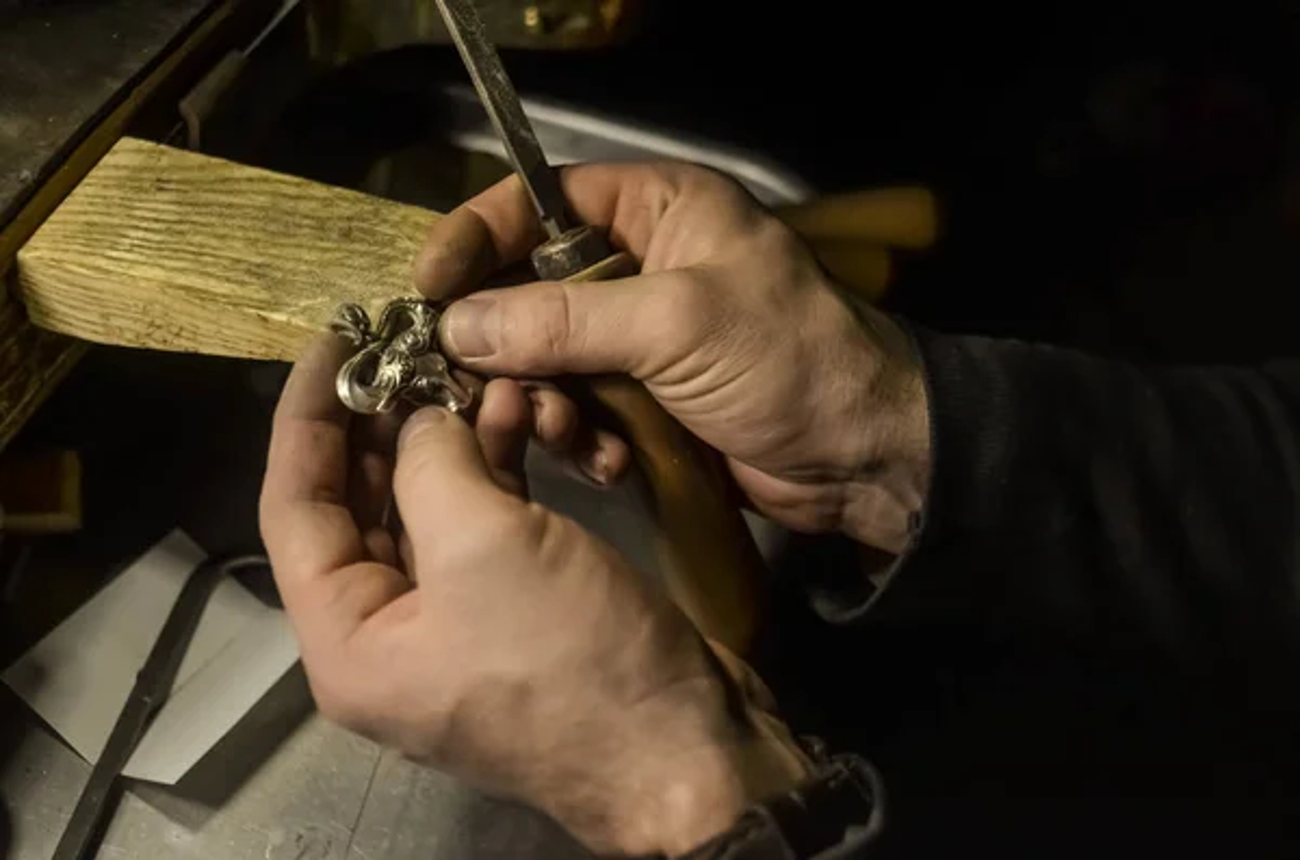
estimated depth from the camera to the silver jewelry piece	0.373 m
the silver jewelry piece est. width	0.027 m
